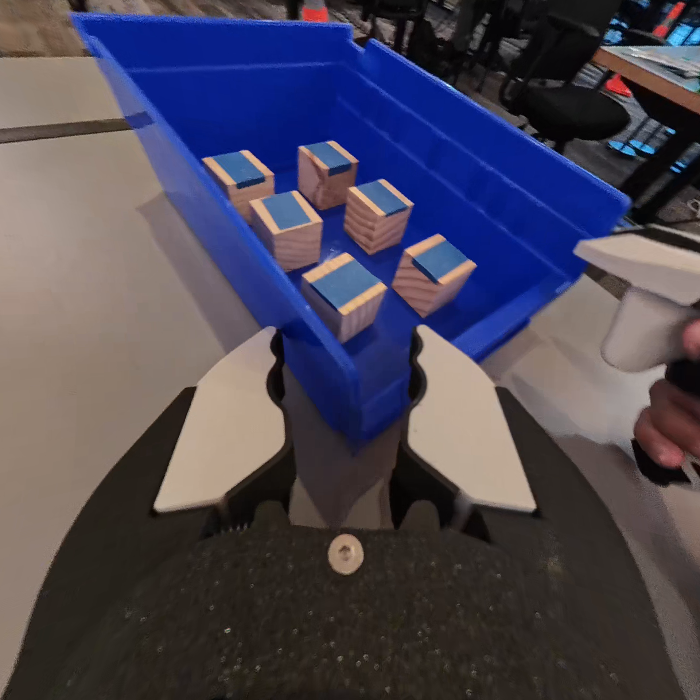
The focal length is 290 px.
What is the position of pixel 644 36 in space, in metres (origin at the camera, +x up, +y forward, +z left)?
(1.430, 1.339, -1.340)

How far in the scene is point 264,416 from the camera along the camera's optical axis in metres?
0.080

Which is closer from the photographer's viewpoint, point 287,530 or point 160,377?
point 287,530

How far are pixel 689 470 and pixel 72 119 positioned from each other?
56.8 cm

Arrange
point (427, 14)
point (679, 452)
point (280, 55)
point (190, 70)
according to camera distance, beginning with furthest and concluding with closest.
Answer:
point (427, 14) > point (280, 55) > point (190, 70) > point (679, 452)

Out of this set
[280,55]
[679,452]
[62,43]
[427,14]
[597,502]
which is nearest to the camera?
[597,502]

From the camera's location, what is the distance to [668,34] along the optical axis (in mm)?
3149

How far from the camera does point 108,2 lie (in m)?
1.393

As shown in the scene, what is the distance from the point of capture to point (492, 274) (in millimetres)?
250

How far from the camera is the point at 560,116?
133.4cm

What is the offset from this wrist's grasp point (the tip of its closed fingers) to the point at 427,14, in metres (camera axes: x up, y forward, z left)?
(3.943, 3.312, -0.917)

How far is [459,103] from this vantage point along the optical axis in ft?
0.709

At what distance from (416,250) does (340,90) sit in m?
0.208

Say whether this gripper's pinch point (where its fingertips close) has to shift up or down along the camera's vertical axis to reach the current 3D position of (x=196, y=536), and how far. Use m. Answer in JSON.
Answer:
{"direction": "down", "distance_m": 0.044}

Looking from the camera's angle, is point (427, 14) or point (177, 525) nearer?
point (177, 525)

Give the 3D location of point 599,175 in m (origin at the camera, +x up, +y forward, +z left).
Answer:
(1.298, 2.189, -1.863)

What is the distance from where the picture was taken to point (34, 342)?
0.572 ft

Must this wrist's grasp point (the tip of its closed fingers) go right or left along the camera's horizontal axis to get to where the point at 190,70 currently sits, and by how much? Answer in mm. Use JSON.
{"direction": "left", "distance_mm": 118}

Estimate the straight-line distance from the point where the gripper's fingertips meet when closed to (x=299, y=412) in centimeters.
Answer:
6.7

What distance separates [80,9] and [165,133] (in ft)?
5.345

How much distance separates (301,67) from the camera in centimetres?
26.1

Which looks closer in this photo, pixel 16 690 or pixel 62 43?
pixel 16 690

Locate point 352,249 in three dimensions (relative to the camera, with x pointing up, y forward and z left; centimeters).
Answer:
(8.9, 26.0, -0.2)

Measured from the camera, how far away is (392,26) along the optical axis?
297.3 centimetres

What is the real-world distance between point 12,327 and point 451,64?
3696 millimetres

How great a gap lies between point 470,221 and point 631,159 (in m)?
3.549

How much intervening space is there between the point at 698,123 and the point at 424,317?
1.330 m
